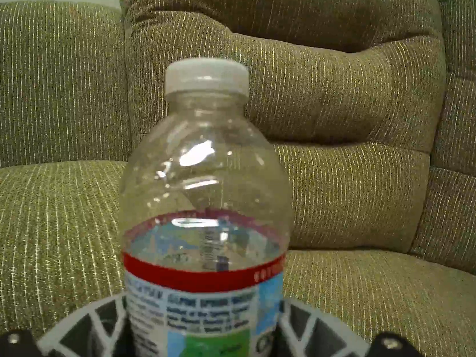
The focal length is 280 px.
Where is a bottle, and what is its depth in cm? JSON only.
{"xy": [204, 192], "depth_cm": 7.2}
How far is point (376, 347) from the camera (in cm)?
6.9
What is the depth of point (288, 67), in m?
0.48
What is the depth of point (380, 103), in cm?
48.2
